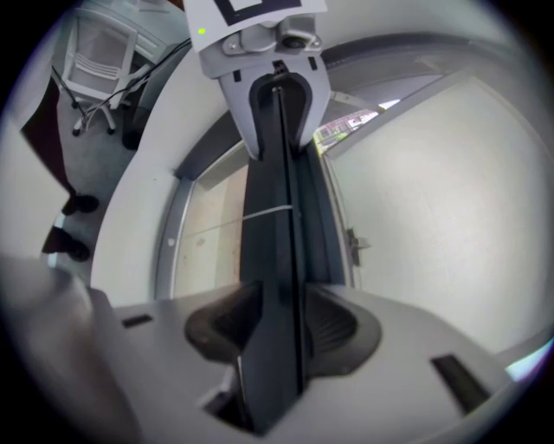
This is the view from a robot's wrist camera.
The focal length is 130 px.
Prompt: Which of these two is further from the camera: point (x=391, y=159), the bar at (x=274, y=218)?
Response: point (x=391, y=159)

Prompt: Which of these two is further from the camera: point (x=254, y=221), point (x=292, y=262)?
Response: point (x=254, y=221)

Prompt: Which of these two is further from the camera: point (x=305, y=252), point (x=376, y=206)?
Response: point (x=376, y=206)

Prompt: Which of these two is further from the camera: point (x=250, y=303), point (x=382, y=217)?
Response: point (x=382, y=217)

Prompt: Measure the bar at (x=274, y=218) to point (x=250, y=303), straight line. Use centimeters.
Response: 8.7 centimetres

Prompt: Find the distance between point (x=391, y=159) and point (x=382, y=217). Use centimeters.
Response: 19.8 centimetres

